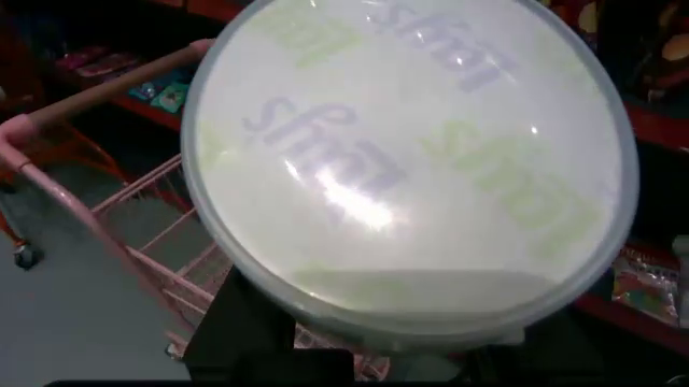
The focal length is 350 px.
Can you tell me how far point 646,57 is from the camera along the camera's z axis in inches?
21.06

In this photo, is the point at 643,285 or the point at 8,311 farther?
the point at 8,311

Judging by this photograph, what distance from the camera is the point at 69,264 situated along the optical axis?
4.154 ft

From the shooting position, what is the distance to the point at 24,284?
1221mm

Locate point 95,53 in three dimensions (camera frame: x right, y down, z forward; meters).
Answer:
(-0.957, -0.555, 1.330)

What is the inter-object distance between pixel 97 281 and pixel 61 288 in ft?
0.376

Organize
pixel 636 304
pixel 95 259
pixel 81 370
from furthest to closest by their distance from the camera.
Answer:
pixel 95 259 → pixel 81 370 → pixel 636 304

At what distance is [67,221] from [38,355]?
0.502 meters

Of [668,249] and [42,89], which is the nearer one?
[668,249]

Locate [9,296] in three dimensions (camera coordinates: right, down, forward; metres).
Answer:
(-1.157, 0.339, 1.196)

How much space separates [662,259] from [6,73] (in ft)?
6.453

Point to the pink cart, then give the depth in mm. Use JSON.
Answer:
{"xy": [95, 97], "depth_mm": 532}

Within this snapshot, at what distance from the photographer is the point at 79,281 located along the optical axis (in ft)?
4.041

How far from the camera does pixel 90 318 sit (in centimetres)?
115.3

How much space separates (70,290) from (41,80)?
763 millimetres

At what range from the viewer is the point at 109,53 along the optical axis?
4.382 feet

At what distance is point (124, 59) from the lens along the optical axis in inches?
51.74

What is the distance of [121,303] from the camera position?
1.183m
